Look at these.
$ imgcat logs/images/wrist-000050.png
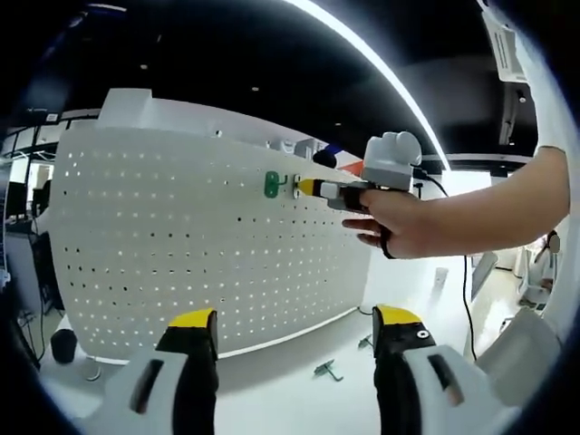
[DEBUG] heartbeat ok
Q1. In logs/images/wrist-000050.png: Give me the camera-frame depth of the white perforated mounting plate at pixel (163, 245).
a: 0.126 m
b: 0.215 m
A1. b

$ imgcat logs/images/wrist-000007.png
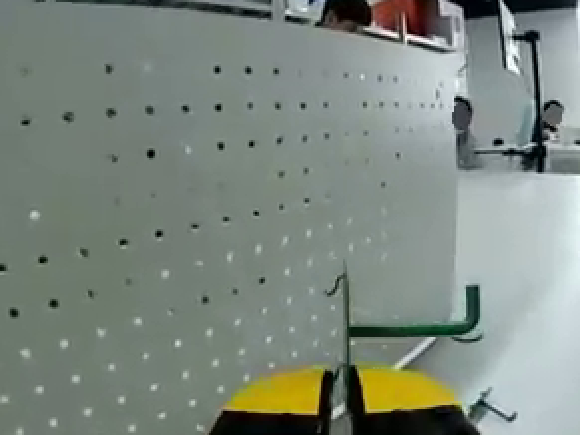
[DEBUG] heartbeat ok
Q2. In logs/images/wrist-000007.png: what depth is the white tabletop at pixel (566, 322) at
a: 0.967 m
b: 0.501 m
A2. b

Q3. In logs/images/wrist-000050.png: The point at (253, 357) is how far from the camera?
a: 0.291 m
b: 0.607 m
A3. a

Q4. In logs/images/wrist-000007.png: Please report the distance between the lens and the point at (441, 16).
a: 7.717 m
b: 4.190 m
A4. b

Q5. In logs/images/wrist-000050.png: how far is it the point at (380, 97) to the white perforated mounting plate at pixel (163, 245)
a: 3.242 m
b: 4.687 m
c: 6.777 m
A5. a

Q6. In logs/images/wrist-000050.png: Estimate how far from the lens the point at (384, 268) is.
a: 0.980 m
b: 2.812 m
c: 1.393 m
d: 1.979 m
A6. a

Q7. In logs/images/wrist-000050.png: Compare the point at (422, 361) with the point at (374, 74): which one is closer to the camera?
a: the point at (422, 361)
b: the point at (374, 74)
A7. a

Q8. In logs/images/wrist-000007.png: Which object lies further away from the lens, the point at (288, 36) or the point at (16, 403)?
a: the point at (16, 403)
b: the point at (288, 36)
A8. b

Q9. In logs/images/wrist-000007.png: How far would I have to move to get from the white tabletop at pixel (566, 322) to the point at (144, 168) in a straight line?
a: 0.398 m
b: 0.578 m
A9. b

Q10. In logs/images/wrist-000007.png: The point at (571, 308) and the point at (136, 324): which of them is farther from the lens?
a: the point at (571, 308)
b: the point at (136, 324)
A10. a

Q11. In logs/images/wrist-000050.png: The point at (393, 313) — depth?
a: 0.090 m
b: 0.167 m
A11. a

